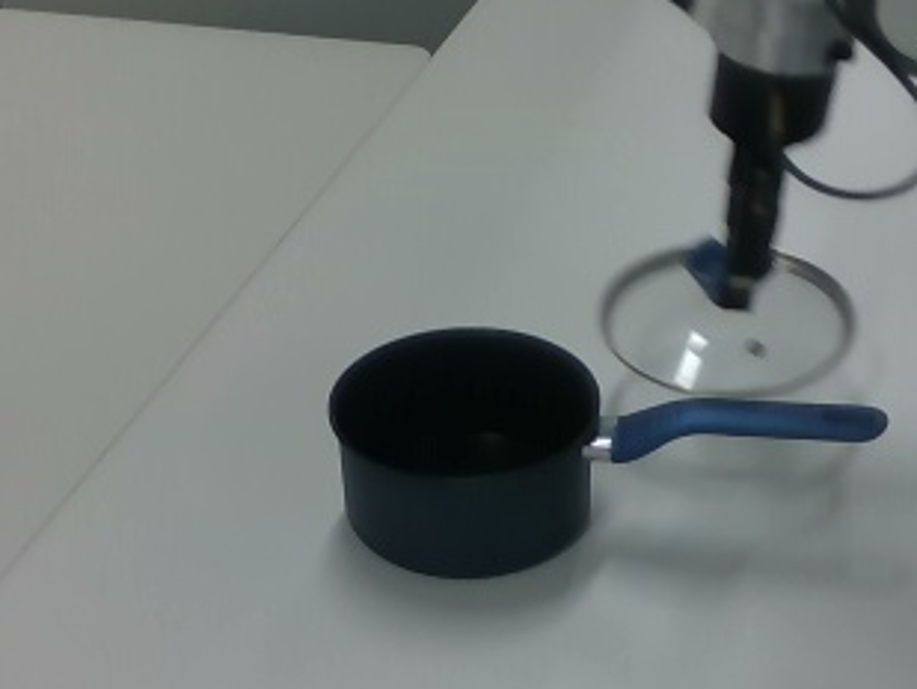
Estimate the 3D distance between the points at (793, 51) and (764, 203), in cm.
9.5
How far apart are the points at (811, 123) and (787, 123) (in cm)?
1.7
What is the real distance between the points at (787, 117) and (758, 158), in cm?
3.3
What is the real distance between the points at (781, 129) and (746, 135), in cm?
2.1
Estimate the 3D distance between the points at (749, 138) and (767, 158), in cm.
1.8
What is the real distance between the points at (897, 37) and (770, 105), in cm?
15.8
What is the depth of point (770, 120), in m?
1.08
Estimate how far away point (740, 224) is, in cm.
109.7
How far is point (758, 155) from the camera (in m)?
1.10
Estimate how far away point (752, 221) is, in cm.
109.4
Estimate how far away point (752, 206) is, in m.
1.09
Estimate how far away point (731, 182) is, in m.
1.13
